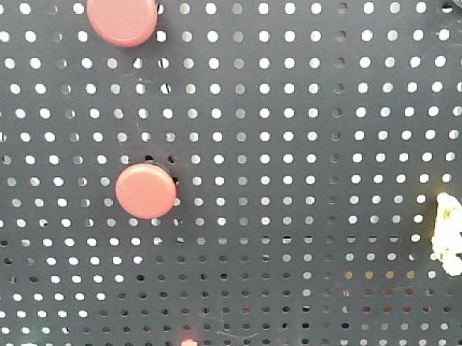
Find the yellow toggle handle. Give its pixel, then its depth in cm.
(455, 219), 34.4 cm
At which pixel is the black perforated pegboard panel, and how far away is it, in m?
(309, 133), 0.353 m
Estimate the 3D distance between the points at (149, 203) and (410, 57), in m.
0.192
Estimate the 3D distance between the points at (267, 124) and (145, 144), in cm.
8.3
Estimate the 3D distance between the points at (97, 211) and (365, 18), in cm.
22.0
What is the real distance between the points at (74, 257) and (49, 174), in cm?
6.5
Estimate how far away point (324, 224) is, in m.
0.385
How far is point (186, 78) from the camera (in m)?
0.337
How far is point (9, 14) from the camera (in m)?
0.320
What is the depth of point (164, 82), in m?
0.338
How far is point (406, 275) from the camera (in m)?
0.404
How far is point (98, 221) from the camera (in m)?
0.379
